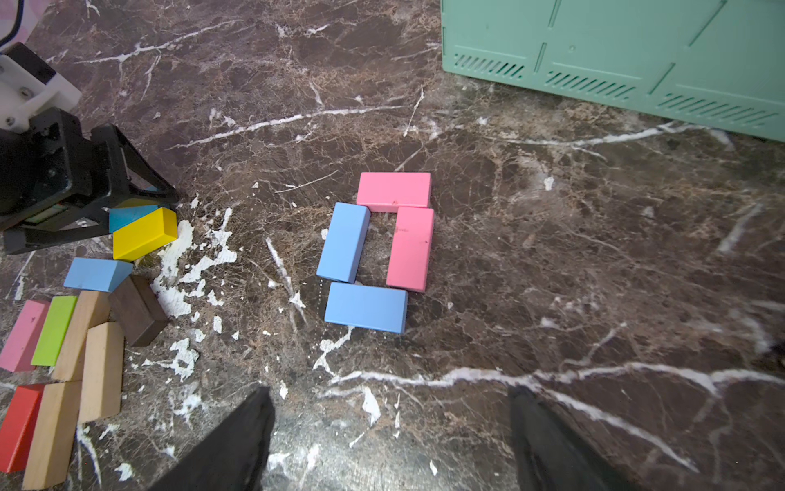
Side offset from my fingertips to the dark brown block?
23.0 cm to the left
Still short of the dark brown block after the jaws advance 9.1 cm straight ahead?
yes
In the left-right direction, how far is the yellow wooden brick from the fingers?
24.5 cm to the left
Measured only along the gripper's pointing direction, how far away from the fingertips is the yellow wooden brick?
18.3 cm
